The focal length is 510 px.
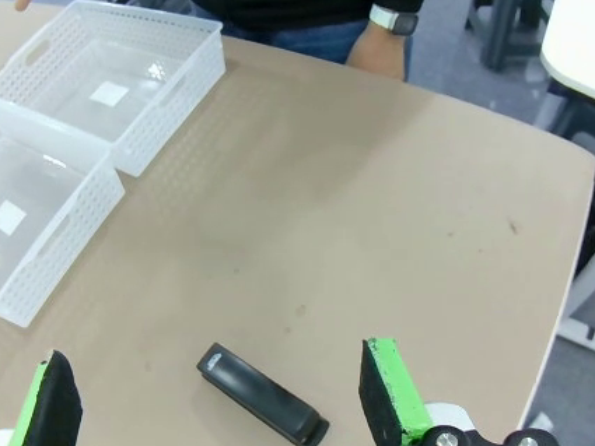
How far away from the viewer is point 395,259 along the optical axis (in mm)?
475

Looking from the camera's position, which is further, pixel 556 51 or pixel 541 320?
pixel 556 51

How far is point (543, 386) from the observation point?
1.232 meters

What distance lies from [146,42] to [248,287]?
402 millimetres

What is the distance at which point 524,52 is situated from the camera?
181.5 cm

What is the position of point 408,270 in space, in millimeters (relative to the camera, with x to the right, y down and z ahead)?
(104, 44, 468)

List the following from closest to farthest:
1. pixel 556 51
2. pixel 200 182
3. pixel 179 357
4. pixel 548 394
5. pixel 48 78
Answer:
pixel 179 357, pixel 200 182, pixel 556 51, pixel 48 78, pixel 548 394

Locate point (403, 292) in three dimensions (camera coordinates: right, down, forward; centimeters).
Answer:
(9.8, 6.4, 45.7)

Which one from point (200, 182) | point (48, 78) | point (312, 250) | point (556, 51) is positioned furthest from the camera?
point (48, 78)

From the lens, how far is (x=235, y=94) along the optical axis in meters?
0.615

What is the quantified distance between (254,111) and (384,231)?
0.222 m

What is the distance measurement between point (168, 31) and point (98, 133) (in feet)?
0.539

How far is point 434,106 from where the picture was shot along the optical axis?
1.863 ft

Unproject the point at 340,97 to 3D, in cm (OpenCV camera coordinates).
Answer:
(5.3, -15.0, 59.1)

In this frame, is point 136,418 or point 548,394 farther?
point 548,394

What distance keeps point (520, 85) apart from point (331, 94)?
1466mm

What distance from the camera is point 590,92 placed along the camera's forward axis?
0.570 m

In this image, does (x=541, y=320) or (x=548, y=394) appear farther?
(x=548, y=394)

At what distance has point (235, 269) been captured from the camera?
1.608 feet

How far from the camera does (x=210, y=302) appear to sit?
474mm

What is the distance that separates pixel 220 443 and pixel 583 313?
130.6 centimetres

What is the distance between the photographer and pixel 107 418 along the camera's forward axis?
423mm

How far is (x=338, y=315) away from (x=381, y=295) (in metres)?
0.044
